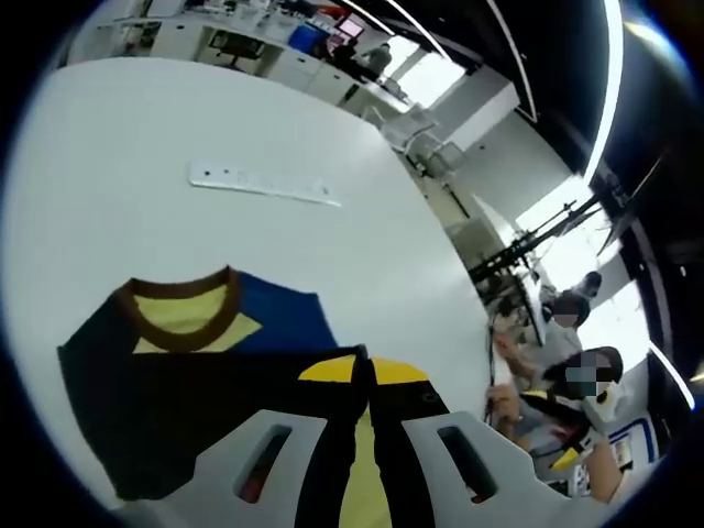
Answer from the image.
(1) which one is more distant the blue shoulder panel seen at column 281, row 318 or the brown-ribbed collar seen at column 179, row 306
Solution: blue shoulder panel
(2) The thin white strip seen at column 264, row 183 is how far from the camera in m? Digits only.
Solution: 0.353
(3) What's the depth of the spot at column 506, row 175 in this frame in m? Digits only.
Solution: 3.794
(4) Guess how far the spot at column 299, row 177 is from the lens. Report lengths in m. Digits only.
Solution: 0.422
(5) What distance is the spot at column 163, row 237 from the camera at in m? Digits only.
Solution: 0.199
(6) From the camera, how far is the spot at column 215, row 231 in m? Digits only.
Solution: 0.253
